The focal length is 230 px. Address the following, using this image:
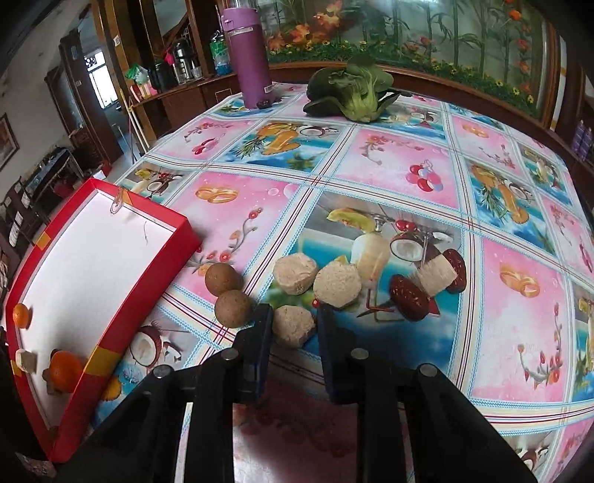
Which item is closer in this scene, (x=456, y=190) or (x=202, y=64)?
(x=456, y=190)

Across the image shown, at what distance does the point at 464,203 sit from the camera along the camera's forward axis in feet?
0.551

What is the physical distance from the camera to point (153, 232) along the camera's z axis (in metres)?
0.184

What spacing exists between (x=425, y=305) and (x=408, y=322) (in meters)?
0.015

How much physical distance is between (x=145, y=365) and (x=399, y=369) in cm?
14.9

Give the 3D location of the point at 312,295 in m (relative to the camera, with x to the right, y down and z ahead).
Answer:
(0.011, 0.027, 0.137)

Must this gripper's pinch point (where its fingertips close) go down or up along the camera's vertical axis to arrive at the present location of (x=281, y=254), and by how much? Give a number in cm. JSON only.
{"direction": "up", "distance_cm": 3.4}

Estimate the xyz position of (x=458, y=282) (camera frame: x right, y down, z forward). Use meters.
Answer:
(0.103, 0.020, 0.116)

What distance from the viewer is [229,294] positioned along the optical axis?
12.1cm

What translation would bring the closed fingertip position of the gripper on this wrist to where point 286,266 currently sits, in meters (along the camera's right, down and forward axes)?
(-0.006, -0.028, 0.007)

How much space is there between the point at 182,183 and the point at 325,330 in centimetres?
23.0

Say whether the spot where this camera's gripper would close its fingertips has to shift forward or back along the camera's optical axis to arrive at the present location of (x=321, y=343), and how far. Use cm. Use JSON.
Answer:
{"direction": "back", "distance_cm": 3.5}

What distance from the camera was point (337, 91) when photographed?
25.0 cm

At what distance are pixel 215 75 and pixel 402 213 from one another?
1484 millimetres

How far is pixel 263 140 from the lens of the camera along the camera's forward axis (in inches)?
10.58

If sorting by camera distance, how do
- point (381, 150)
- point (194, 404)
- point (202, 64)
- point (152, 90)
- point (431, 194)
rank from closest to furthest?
point (194, 404)
point (431, 194)
point (381, 150)
point (202, 64)
point (152, 90)

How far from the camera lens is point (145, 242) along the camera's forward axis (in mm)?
177

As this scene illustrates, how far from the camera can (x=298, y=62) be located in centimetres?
89.9

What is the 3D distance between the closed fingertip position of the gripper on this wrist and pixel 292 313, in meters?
0.013

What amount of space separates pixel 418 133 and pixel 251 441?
0.367 m

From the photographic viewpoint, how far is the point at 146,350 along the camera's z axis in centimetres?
12.1

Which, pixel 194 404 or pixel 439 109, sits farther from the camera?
pixel 439 109

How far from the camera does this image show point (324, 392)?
0.102 m

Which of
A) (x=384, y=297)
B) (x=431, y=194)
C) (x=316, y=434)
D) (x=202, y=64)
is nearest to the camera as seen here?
(x=316, y=434)

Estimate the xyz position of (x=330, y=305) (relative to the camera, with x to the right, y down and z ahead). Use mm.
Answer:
(20, 29, 121)

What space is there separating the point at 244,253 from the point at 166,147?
0.910 feet

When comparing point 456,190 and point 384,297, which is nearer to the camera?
point 384,297
